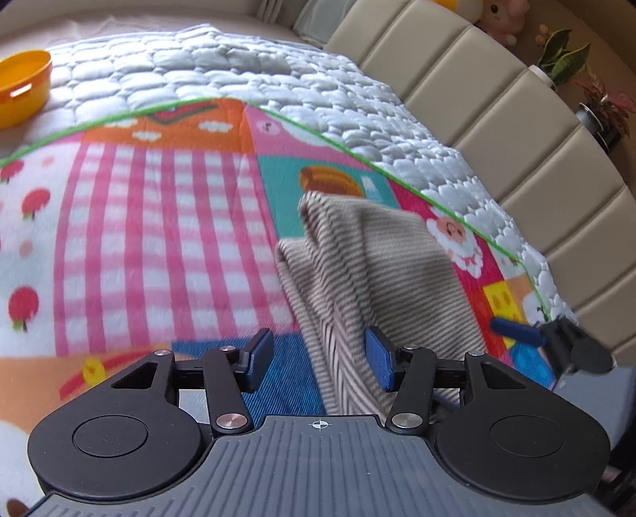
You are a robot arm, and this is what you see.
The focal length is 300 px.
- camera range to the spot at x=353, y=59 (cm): 74.3
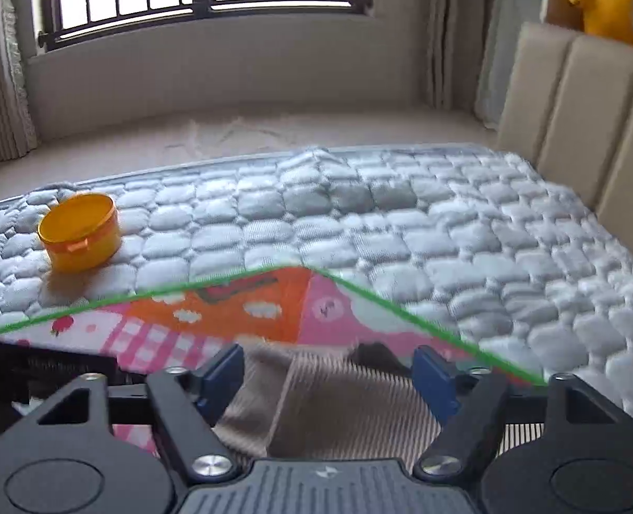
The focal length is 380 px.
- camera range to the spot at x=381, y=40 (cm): 137.2
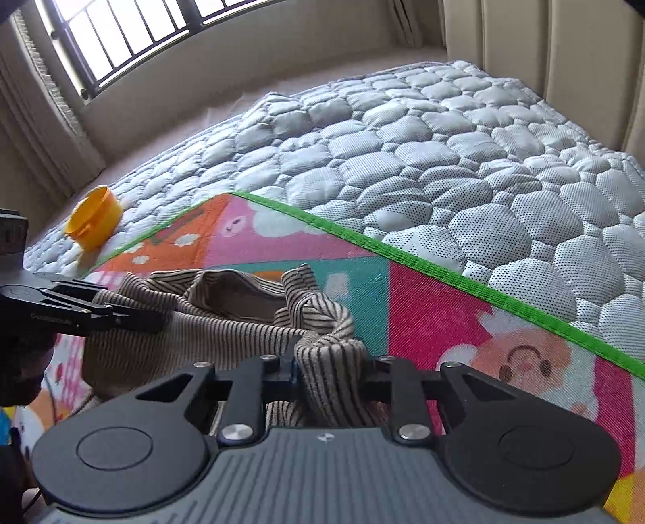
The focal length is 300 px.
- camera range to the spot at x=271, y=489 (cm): 4.1
